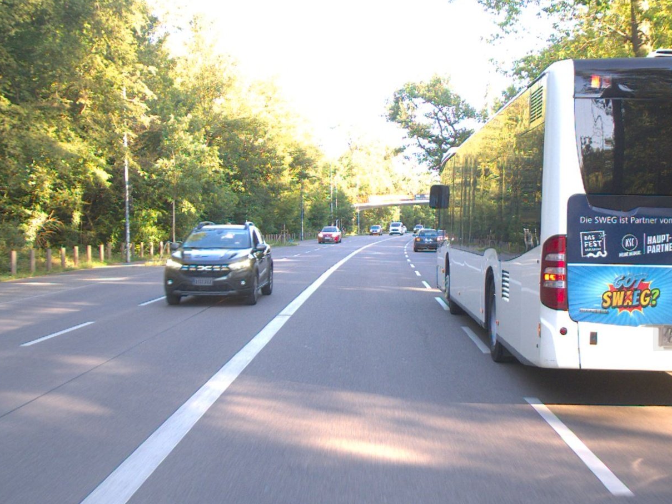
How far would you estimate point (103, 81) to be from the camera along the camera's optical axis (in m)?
33.8

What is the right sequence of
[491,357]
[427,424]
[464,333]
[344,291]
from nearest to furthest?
[427,424] → [491,357] → [464,333] → [344,291]

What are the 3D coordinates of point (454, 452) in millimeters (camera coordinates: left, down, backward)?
(-845, 1358, -6398)

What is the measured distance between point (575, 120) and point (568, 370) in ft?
5.86

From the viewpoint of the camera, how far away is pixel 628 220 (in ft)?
21.4

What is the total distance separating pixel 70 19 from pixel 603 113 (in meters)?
28.3

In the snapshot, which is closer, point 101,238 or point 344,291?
point 344,291

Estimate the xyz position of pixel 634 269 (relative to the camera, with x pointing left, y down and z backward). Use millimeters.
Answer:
(-2197, 120, -6538)

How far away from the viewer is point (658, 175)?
650 cm

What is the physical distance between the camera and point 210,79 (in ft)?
223

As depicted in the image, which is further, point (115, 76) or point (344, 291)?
point (115, 76)

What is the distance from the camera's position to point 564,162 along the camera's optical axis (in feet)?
22.4

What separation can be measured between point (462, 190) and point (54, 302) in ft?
34.0

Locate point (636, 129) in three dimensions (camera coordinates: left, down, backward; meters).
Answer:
(-2.18, -0.84, -6.42)

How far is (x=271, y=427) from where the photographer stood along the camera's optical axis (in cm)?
722

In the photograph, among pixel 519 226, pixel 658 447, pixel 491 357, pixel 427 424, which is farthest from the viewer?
pixel 491 357

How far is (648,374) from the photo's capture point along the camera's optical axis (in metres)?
6.56

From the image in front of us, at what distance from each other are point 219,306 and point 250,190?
51891mm

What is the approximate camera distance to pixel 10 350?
12.1 m

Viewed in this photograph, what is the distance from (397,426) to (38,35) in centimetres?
3282

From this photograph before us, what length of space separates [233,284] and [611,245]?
1216 centimetres

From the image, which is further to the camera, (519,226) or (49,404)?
(519,226)

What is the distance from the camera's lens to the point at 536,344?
7.98 meters
